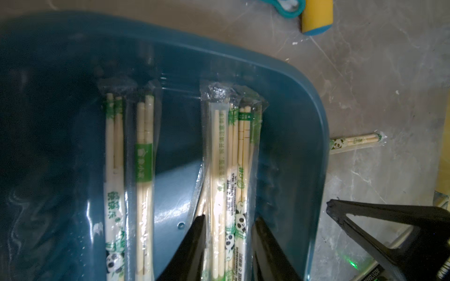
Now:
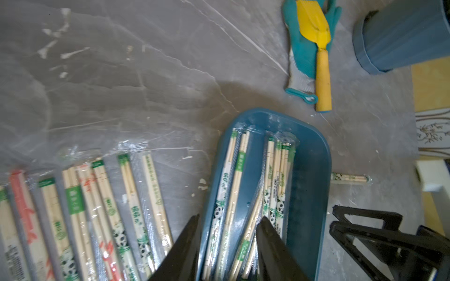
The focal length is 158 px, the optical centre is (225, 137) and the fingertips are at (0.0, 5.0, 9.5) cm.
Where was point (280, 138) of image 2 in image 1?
[234, 100]
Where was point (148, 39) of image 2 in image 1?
out of view
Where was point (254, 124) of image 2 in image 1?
[162, 74]
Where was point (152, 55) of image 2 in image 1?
out of view
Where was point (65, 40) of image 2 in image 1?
out of view
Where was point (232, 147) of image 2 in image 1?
[115, 138]
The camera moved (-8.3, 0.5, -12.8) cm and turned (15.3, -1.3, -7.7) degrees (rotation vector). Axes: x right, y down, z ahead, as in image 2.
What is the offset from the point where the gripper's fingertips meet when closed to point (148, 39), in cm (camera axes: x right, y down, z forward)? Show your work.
Same point in image 1: out of view, so can't triangulate
Depth ≈ 20.6 cm
Right of the camera ≈ -10.2 cm
Down from the camera ≈ -12.0 cm
From the fingertips = (right, down, depth) - fingertips = (-10.2, -12.0, 20.6) - (0.0, 5.0, 9.5) = (-10.2, -17.0, 11.1) cm
Between the fingers? no
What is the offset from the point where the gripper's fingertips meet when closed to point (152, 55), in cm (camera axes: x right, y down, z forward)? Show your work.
Same point in image 1: out of view, so can't triangulate
Depth ≈ 20.6 cm
Right of the camera ≈ -9.7 cm
Down from the camera ≈ -10.0 cm
From the fingertips = (right, down, depth) - fingertips = (-9.7, -10.0, 20.6) - (0.0, 5.0, 9.5) = (-9.7, -15.0, 11.1) cm
Between the fingers? no
